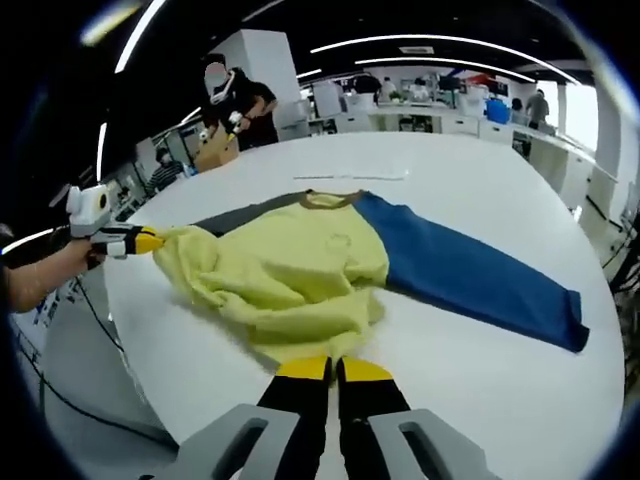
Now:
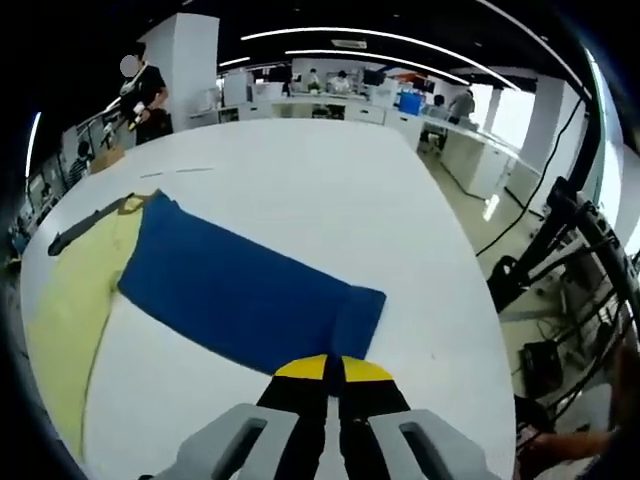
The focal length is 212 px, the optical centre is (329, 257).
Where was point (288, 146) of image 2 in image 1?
[451, 164]
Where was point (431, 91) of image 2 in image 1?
[505, 94]
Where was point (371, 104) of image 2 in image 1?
[464, 114]
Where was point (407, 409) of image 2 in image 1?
on the gripper
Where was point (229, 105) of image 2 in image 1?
[324, 116]
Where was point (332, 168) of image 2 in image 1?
[505, 191]
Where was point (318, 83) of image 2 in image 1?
[397, 92]
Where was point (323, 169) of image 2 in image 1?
[499, 192]
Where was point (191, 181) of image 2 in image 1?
[384, 189]
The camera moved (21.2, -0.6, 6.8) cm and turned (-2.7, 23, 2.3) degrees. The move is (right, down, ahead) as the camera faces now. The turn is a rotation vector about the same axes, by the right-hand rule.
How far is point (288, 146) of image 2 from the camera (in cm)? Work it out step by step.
Match in image 1: (451, 164)
Lens distortion: too large to triangulate
Depth by eye ≈ 46.4 cm
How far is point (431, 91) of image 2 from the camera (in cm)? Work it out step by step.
Match in image 1: (505, 94)
Lens distortion: too large to triangulate
Depth by eye ≈ 328.8 cm
